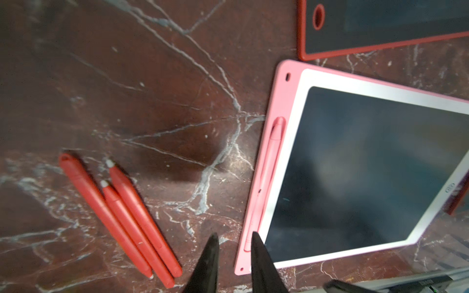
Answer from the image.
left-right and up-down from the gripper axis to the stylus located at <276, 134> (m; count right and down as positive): 0.029, -0.042
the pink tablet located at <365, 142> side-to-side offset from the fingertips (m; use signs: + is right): 0.114
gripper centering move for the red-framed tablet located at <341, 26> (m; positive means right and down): 0.065, -0.104
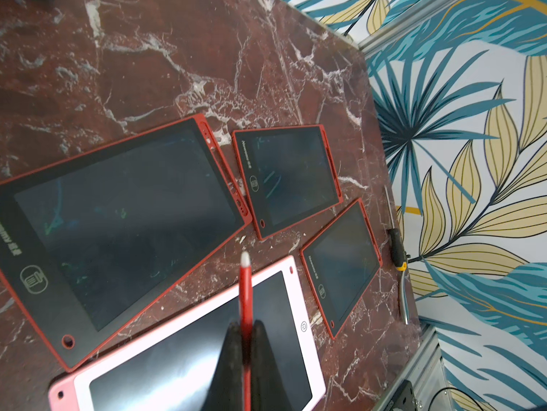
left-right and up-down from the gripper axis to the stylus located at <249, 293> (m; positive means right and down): 0.001, -0.023
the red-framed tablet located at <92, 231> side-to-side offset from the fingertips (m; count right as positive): -0.133
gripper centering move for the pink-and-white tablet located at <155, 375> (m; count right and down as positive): -0.082, 0.151
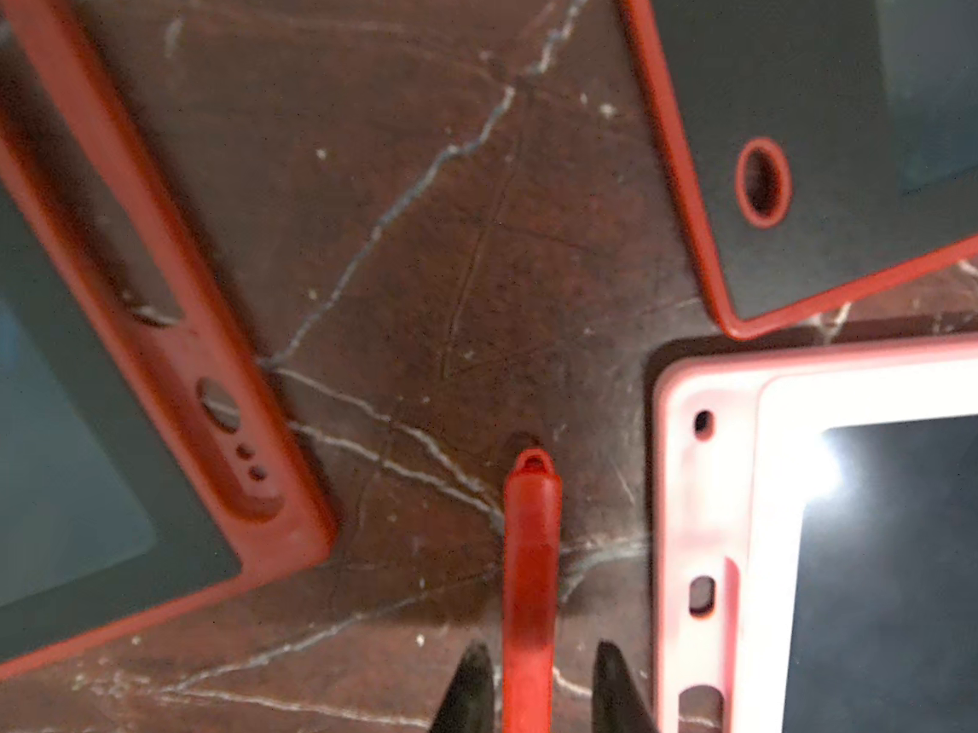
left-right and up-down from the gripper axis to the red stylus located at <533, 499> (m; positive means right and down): -0.001, -0.028
